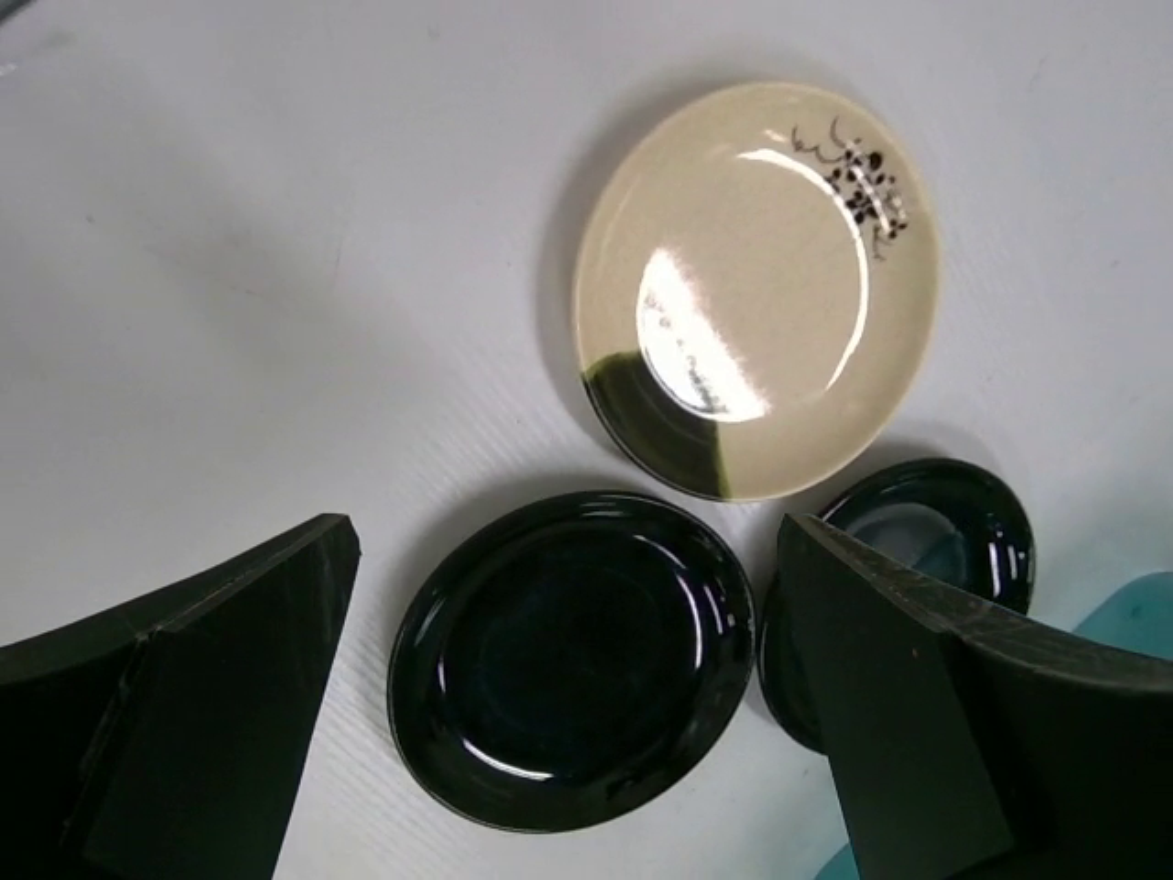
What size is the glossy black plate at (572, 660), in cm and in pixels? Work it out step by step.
Real size: about 14.7 cm
Opposite edges: (398, 748), (742, 576)
Size in pixels = sqrt((742 - 398)^2 + (748 - 576)^2) = 385 px
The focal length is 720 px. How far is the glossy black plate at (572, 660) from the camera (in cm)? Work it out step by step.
Distance from the camera = focal length * real size / size in pixels = 720 * 14.7 / 385 = 27.5 cm
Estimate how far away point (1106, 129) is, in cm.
30.3
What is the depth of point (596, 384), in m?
0.26
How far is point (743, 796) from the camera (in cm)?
34.7
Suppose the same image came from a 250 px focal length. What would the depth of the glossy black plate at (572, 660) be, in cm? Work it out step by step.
Distance from the camera = focal length * real size / size in pixels = 250 * 14.7 / 385 = 9.5 cm
